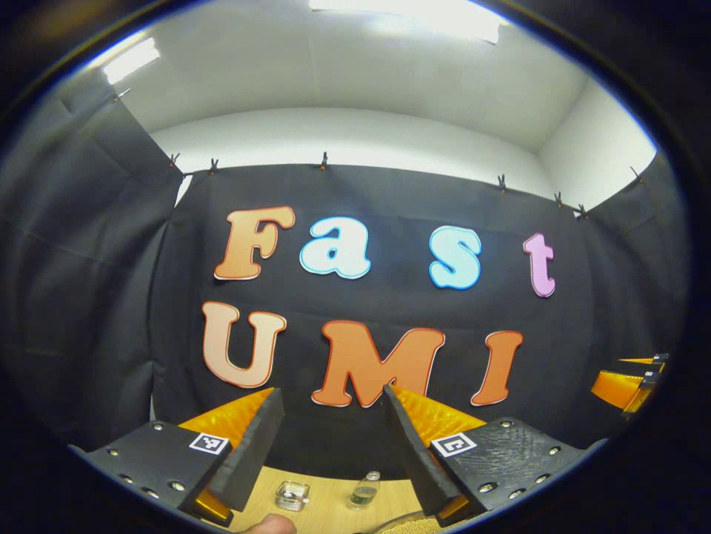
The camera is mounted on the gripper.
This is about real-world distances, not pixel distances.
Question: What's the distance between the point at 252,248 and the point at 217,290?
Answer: 13.6 centimetres

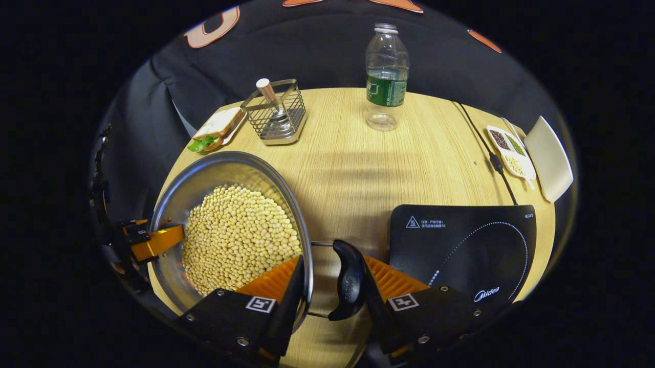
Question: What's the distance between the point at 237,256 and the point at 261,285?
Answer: 11.5 centimetres

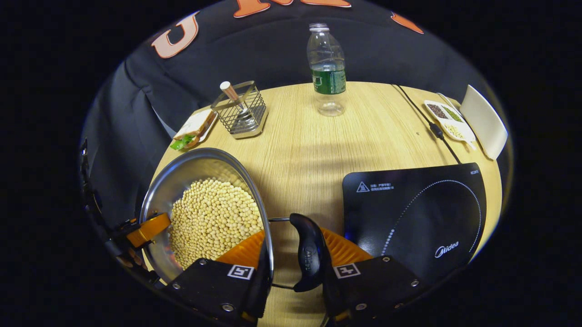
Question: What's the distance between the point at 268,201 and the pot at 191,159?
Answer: 13.9 centimetres

